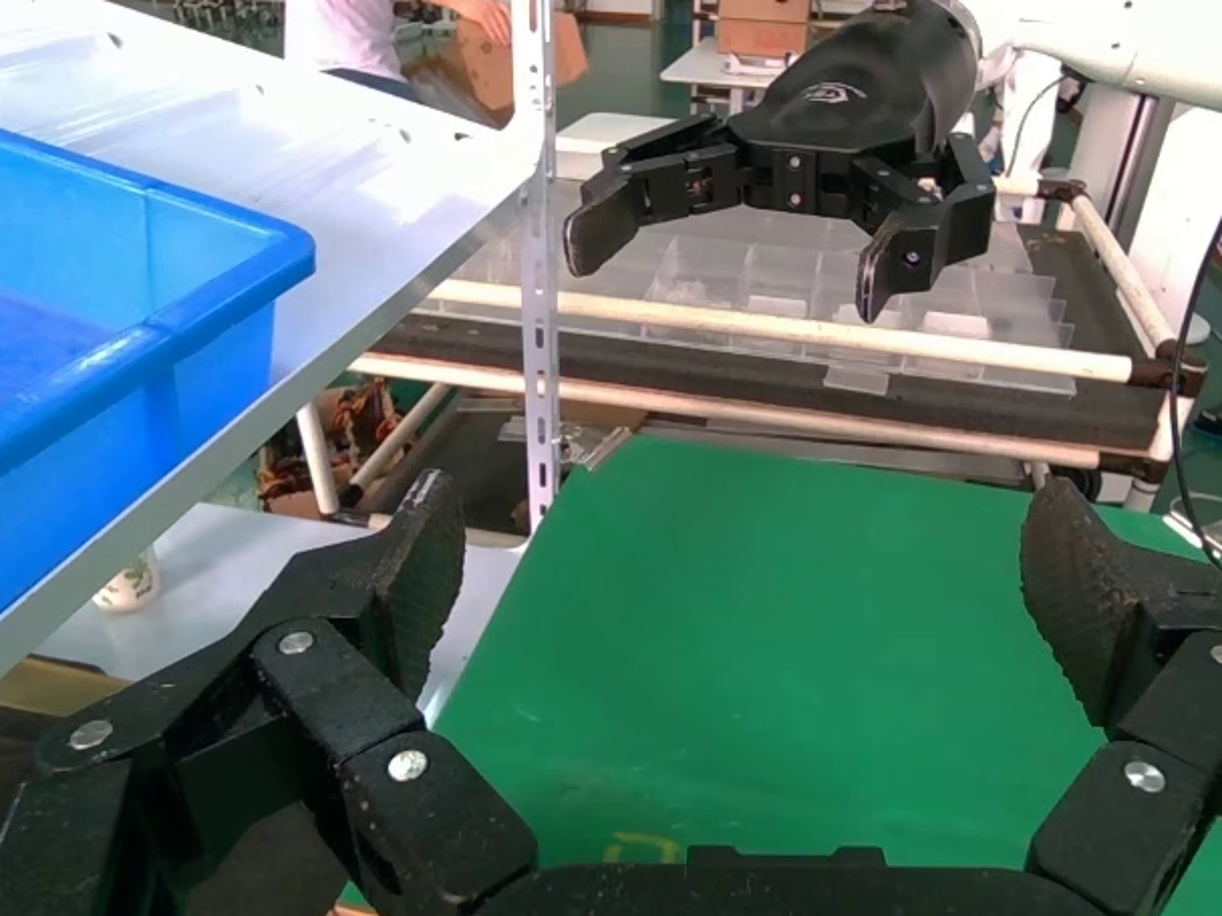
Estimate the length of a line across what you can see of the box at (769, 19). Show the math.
Physical span ≈ 32.5 cm
Endpoints: (720, 17), (808, 21)
Span in pixels = sqrt((808 - 720)^2 + (21 - 17)^2) = 88 px
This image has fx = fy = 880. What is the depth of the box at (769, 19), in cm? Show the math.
Distance from the camera = focal length * physical span / span in pixels = 880 * 32.5 / 88 = 325.0 cm
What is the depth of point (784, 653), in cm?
60.6
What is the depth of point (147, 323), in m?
0.269
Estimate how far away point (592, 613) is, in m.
0.626
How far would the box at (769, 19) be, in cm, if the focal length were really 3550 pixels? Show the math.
Distance from the camera = focal length * physical span / span in pixels = 3550 * 32.5 / 88 = 1311.1 cm
